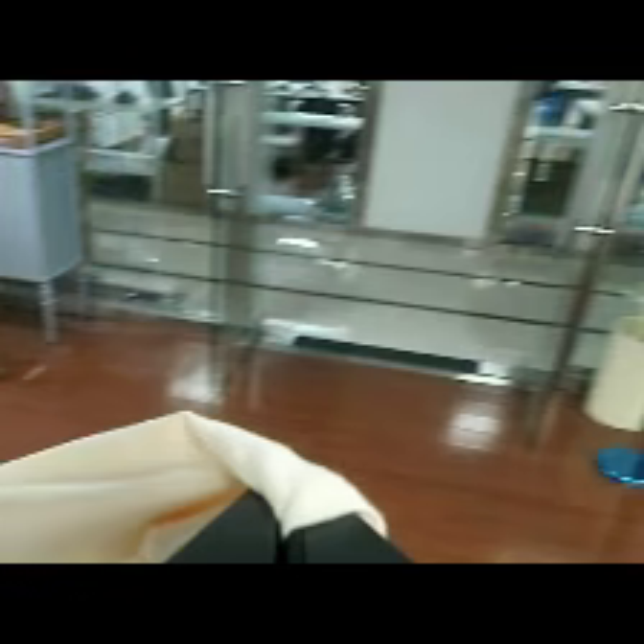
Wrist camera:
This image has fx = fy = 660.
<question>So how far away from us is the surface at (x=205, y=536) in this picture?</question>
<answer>14.3 cm.</answer>
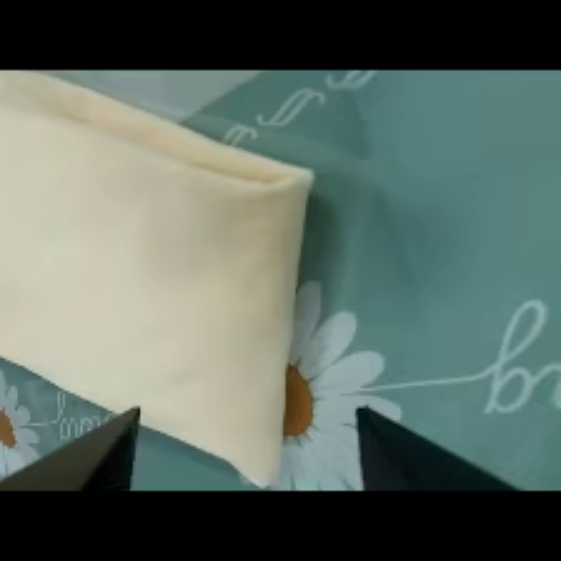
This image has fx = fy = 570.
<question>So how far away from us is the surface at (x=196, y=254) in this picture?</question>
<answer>26.8 cm.</answer>
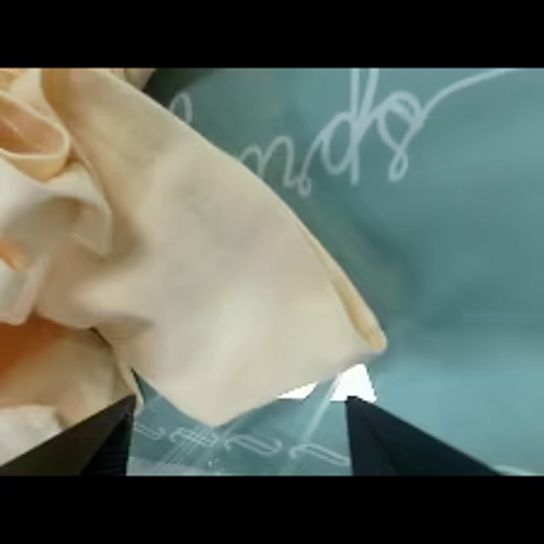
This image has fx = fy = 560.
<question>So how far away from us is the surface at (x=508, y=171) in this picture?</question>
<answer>13.2 cm.</answer>
